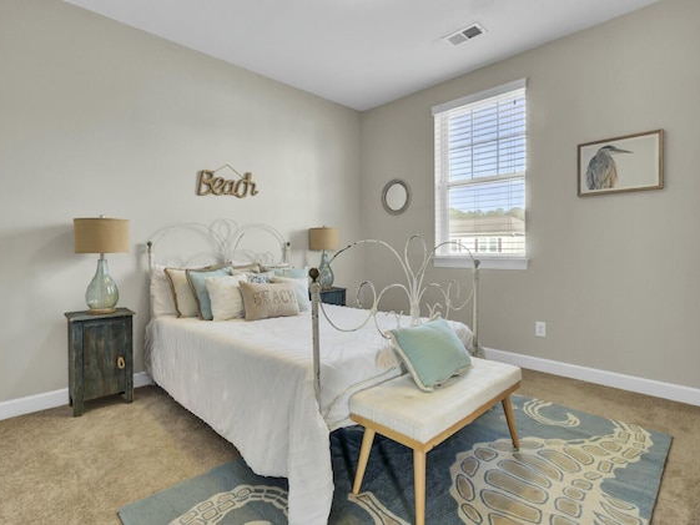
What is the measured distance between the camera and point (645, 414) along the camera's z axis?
2596 millimetres

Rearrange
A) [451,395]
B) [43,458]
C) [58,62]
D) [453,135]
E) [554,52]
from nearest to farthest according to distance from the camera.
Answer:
1. [451,395]
2. [43,458]
3. [58,62]
4. [554,52]
5. [453,135]

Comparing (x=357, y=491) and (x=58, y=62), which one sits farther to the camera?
(x=58, y=62)

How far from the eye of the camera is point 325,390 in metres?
1.75

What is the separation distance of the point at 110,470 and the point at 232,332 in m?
0.90

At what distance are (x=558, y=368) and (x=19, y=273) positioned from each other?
4.08 m

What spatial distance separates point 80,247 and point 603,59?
398 cm

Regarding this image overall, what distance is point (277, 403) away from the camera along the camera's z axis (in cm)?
182

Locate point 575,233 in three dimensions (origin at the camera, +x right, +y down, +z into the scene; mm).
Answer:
(1815, -231, 3236)

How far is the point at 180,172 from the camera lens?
11.0 feet

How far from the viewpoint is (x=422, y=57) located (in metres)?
3.55

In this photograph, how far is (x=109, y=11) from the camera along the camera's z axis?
9.45 ft

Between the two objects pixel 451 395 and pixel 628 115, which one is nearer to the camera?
pixel 451 395

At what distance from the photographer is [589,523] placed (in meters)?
1.59

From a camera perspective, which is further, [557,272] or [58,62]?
[557,272]

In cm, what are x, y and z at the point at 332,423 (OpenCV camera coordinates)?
(-8, 71, 175)

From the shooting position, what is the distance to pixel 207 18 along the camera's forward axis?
2.93 m

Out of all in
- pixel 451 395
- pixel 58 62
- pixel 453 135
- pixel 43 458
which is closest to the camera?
pixel 451 395

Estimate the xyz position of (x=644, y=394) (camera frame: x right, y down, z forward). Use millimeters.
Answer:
(2142, 963, 2936)

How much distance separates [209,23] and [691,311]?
13.2 ft

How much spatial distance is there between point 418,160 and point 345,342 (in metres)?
2.75

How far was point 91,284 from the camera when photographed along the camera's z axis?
273 cm

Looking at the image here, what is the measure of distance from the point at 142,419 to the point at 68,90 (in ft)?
7.65
